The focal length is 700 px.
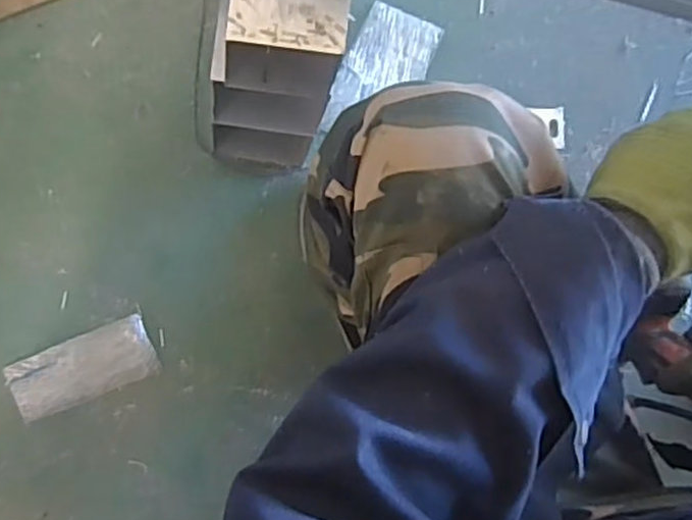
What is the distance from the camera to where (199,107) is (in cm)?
88.0

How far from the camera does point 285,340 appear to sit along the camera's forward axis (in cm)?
87.2

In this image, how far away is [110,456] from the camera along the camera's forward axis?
0.80m

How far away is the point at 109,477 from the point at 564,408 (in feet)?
1.95

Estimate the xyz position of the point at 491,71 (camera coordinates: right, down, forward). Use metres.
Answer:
(0.178, -0.242, 0.977)

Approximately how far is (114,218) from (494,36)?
550 millimetres

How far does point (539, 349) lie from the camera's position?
379 millimetres

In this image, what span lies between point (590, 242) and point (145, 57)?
0.67m

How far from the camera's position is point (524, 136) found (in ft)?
1.61

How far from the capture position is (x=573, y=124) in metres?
0.98

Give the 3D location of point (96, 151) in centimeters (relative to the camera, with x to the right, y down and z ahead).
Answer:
(-31.8, -13.4, 85.0)

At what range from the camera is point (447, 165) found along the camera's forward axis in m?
0.44

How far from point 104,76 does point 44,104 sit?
0.08 meters

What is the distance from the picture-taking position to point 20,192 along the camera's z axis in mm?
819

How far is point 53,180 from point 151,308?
198 mm

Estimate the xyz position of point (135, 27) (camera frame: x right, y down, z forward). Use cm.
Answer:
(-27.7, -29.4, 88.4)

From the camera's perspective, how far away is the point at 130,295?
2.742 ft
